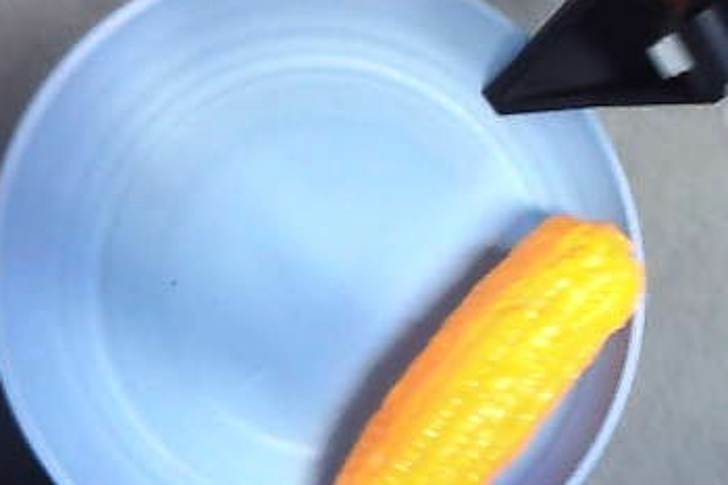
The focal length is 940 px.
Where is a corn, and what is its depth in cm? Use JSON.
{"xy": [508, 352], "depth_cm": 32.9}
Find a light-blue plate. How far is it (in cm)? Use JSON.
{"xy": [263, 175], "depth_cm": 36.4}
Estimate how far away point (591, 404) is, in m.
0.359
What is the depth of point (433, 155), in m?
0.383
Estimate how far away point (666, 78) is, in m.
0.311
